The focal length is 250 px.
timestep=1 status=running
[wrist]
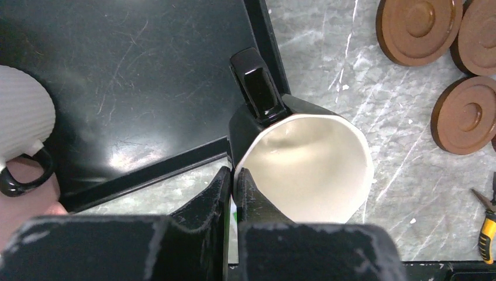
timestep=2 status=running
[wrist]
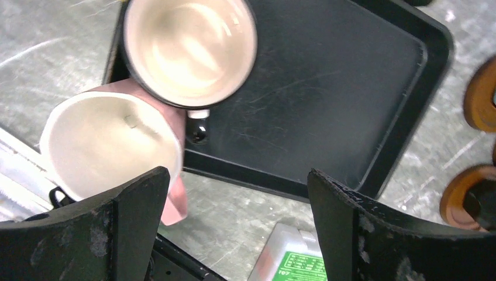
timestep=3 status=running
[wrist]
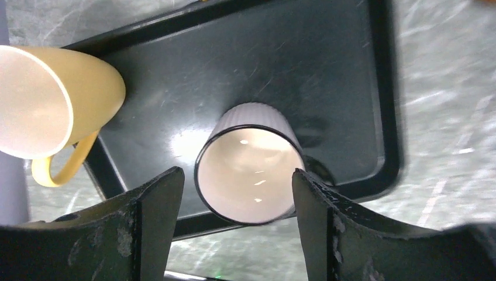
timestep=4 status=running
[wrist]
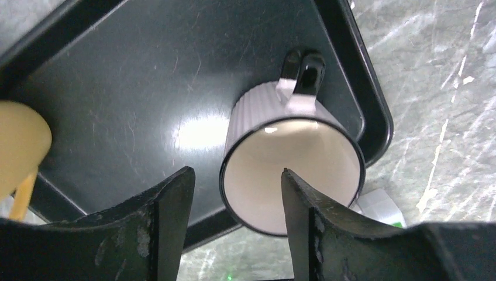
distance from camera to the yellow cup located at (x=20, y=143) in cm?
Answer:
20.0
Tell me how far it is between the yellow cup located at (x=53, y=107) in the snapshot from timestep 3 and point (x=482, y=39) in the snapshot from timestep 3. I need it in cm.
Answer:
41.7
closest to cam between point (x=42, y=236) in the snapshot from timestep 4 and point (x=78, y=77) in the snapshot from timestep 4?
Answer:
point (x=42, y=236) in the snapshot from timestep 4
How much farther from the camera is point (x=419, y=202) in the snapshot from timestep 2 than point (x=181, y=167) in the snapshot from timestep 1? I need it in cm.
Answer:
9.8
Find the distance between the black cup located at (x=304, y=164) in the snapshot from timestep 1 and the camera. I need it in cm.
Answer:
18.2
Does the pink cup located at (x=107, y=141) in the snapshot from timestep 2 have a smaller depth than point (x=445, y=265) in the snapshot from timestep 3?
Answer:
nope
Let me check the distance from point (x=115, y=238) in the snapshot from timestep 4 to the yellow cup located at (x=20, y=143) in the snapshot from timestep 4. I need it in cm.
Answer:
20.5
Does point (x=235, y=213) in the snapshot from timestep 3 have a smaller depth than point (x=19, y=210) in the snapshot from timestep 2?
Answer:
yep
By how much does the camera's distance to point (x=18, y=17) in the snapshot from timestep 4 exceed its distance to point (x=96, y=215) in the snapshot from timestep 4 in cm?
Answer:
11.9
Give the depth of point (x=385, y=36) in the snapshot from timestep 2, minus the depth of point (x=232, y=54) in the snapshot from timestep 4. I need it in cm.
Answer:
7.6
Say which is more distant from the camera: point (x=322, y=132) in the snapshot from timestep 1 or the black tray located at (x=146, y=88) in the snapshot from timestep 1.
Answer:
black tray located at (x=146, y=88) in the snapshot from timestep 1
